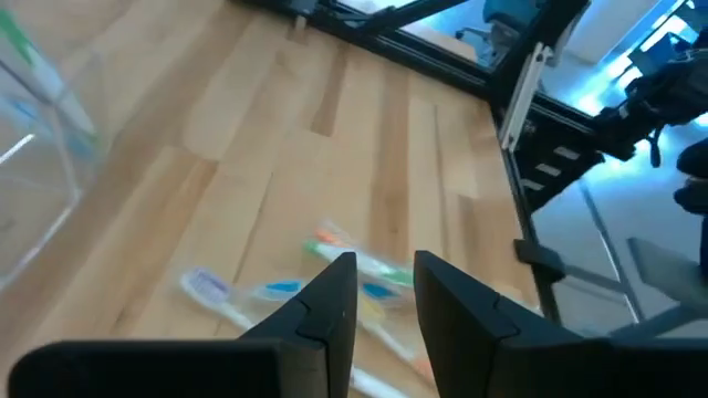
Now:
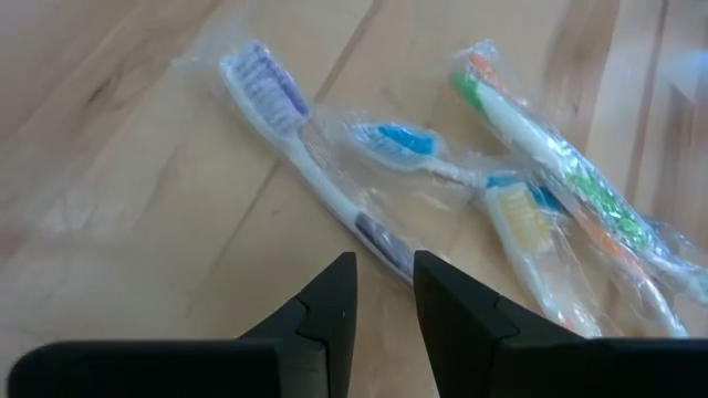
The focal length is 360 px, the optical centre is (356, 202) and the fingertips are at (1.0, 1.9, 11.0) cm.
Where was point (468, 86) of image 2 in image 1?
[312, 248]
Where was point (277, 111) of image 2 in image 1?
[213, 294]
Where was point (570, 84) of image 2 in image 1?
[388, 217]
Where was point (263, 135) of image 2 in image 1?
[209, 307]
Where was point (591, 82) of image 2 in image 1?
[402, 212]
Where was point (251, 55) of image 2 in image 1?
[195, 274]
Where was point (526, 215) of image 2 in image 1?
[367, 304]
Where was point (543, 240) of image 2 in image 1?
[378, 313]
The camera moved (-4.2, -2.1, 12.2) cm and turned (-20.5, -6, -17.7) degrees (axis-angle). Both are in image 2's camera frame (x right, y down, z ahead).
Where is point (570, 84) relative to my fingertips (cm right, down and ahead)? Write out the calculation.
Match in image 1: (388, 217)
Lens distortion: small
Corrected for the turn = (388, 217) rotated by (20.5, 6, 17.7) degrees = (443, 102)
Shift in x = 443 - 570 = -127 px
Pixels from centre = 443 - 356 = 87 px
Depth = (focal length * move right - pixels from centre * move ahead) / shift = (360 * (-4.2) - 87 * 12.2) / (-127) = (-1512 - 1061.4) / (-127) = -2573.4 / (-127) = 20.3 cm
Right of the camera ≈ 12.3 cm
Down from the camera ≈ -6.7 cm
From the fingertips = (right, down, depth) - fingertips = (12.3, -6.7, 20.3) - (1.0, 1.9, 11.0) = (11.3, -8.6, 9.3) cm
Is that point where the fingertips would close? no
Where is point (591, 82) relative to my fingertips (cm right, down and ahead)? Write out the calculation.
Match in image 1: (402, 212)
Lens distortion: small
Corrected for the turn = (402, 212) rotated by (20.5, 6, 17.7) degrees = (459, 101)
Shift in x = 459 - 591 = -132 px
Pixels from centre = 459 - 356 = 103 px
Depth = (focal length * move right - pixels from centre * move ahead) / shift = (360 * (-4.2) - 103 * 12.2) / (-132) = (-1512 - 1256.6) / (-132) = -2768.6 / (-132) = 21.0 cm
Right of the camera ≈ 13.9 cm
Down from the camera ≈ -7.1 cm
From the fingertips = (right, down, depth) - fingertips = (13.9, -7.1, 21.0) - (1.0, 1.9, 11.0) = (12.9, -9.0, 10.0) cm
Is that point where the fingertips would close? no
